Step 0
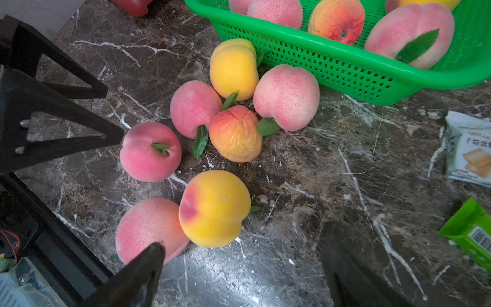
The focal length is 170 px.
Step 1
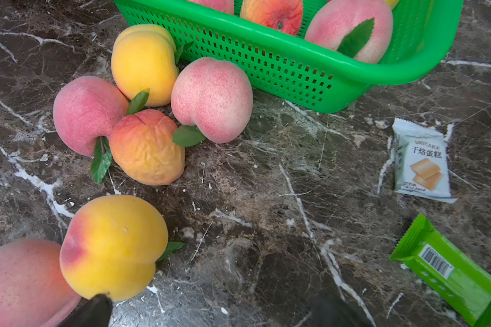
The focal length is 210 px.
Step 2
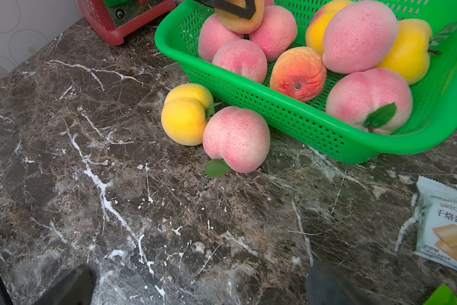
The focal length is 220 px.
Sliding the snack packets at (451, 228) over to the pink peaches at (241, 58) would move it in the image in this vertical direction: up.
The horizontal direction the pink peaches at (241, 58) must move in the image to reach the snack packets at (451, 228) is right.
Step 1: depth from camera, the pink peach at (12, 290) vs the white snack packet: closer
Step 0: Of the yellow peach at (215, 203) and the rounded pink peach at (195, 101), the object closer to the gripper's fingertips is the yellow peach.
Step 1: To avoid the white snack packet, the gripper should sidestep left.
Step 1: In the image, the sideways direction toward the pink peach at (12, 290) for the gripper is left.
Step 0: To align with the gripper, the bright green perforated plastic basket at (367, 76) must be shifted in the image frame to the left.
